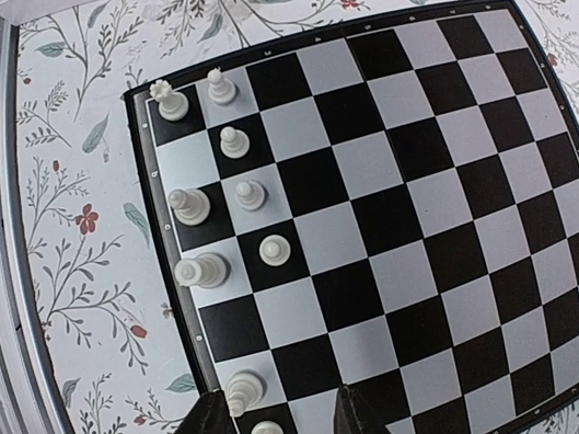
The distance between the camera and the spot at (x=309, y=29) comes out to 22.7 cm.
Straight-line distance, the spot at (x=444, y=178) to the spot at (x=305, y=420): 15.3 cm.
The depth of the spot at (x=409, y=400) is 18.2 cm.
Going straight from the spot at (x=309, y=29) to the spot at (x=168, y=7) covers 10.6 cm.
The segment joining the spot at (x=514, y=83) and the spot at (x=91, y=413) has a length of 35.4 cm.
